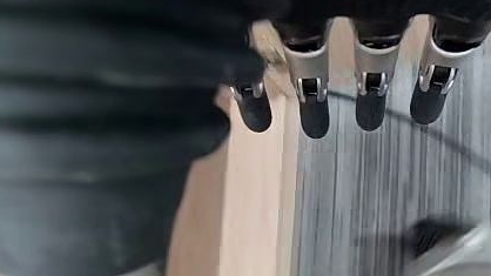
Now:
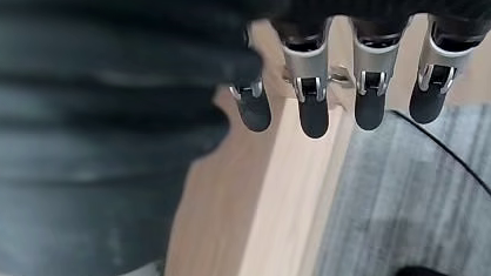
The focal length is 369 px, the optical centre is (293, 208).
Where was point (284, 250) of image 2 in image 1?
[257, 242]
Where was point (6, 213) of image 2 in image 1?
on the gripper
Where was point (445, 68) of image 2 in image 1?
on the gripper
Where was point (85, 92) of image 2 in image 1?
on the gripper
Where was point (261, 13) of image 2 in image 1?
on the gripper
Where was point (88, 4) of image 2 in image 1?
on the gripper
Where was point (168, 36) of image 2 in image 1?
on the gripper
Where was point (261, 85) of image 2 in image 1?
on the gripper
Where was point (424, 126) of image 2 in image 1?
hidden
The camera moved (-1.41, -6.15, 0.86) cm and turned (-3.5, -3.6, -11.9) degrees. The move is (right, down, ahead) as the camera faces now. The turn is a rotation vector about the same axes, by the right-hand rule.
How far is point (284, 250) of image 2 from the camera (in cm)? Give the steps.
Match in image 1: (257, 242)
Lens distortion: small
Corrected for the turn = (257, 242) rotated by (3.5, 3.6, 11.9) degrees = (276, 214)
Disparity in y = 214 - 250 = -36 px
Pixels from centre = 214 - 208 = 6 px
Depth = (focal length · move down - pixels from centre · move ahead) / disparity = (369 · (-6.15) - 6 · 0.86) / (-36) = (-2269.35 - 5.16) / (-36) = -2274.51 / (-36) = 63.2 cm
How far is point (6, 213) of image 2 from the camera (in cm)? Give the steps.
Match in image 1: it moves with the camera, so can't triangulate
Depth ≈ 5.4 cm
